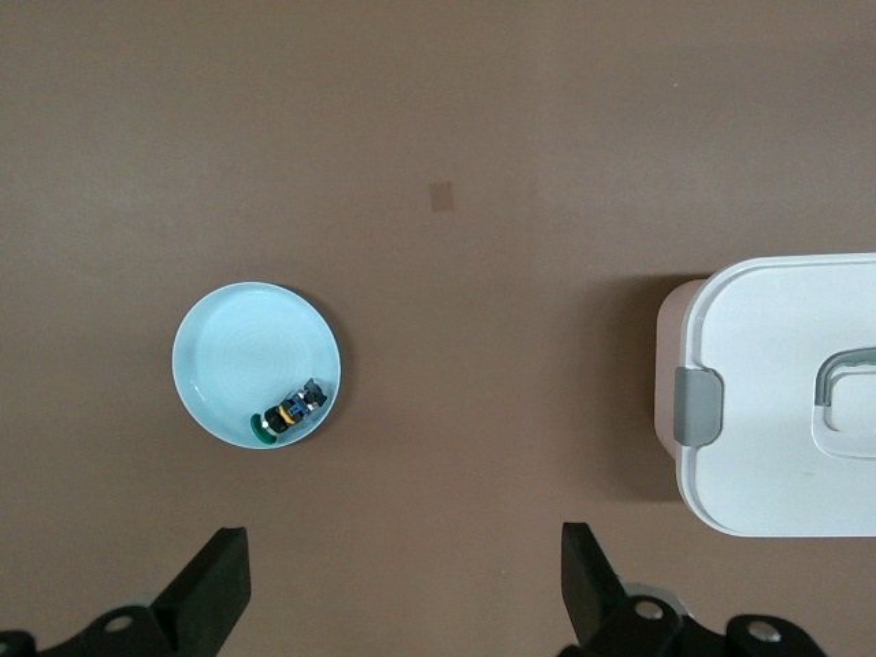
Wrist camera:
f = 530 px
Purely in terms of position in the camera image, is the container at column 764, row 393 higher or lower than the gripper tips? higher
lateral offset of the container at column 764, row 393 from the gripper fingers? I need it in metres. right by 0.271 m
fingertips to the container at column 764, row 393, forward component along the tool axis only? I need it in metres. approximately 0.264 m
